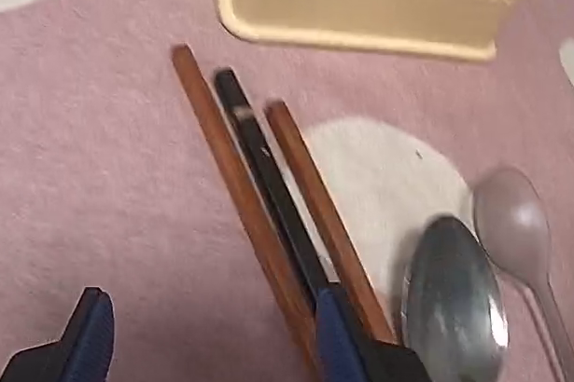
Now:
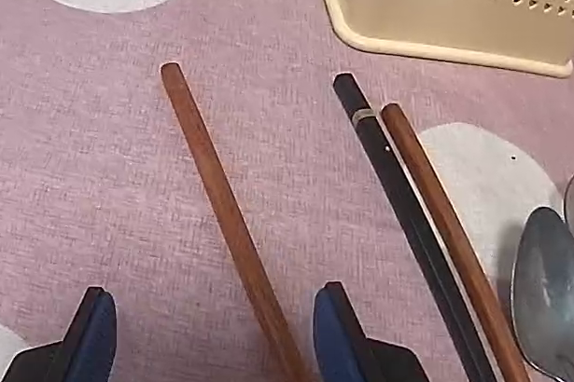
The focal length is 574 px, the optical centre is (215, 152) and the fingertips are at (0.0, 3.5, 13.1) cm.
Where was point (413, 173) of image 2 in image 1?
[296, 178]
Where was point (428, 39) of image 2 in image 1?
[325, 26]
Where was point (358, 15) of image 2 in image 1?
[244, 3]
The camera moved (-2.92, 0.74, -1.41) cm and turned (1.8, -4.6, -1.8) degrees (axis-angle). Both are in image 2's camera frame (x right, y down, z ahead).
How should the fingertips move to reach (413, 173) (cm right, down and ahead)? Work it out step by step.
Same point in image 1: (296, 178)
Lens distortion: too large to triangulate
Depth by eye ≈ 19.4 cm
Right of the camera ≈ 7.0 cm
Down from the camera ≈ 0.7 cm
From the fingertips = (right, down, depth) − fingertips = (7.0, 0.7, 19.4) − (0.0, 3.5, 13.1) = (7.0, -2.8, 6.3) cm
Between the fingers? no
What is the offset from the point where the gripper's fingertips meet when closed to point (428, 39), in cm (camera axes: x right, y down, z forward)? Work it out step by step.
Same point in image 1: (325, 26)
Lens distortion: too large to triangulate
Depth by eye ≈ 23.5 cm
Right of the camera ≈ 9.3 cm
Down from the camera ≈ -4.9 cm
From the fingertips = (right, down, depth) − fingertips = (9.3, -4.9, 23.5) − (0.0, 3.5, 13.1) = (9.3, -8.4, 10.4) cm
Between the fingers? no
